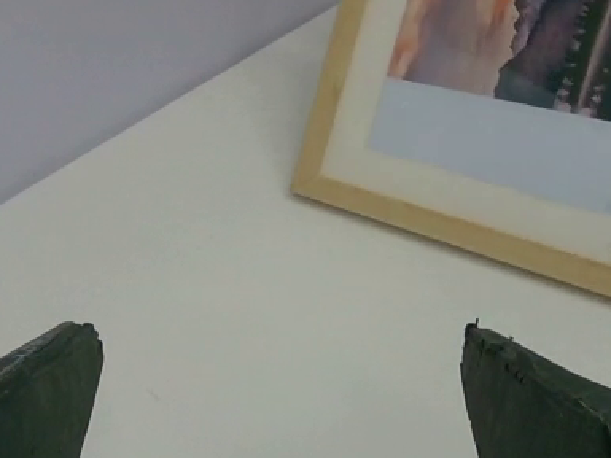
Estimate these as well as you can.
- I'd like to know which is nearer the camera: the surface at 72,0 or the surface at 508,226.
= surface at 508,226
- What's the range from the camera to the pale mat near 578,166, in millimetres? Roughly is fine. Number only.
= 462
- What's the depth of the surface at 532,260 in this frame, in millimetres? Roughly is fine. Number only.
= 477
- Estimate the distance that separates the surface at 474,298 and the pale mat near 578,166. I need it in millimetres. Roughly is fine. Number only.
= 122
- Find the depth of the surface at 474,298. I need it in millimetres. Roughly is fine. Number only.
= 460
